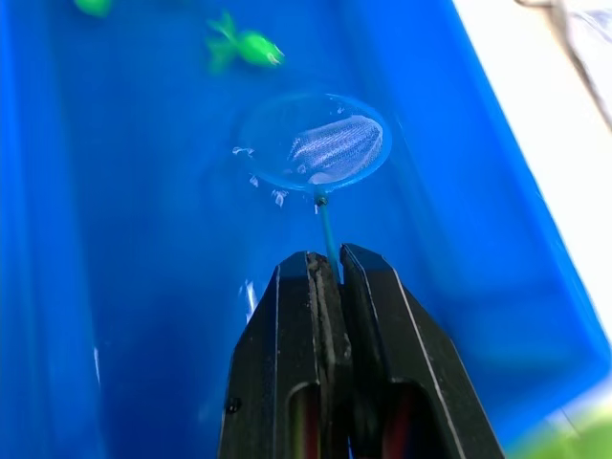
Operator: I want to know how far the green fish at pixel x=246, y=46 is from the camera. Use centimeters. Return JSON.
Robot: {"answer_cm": 19.3}
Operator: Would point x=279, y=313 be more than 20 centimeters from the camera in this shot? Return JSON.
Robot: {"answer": false}
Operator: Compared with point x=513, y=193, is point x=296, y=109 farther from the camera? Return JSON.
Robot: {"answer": true}
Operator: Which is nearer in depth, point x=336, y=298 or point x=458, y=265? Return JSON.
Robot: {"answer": "point x=336, y=298"}
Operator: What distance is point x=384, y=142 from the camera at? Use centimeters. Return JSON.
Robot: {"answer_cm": 17.1}
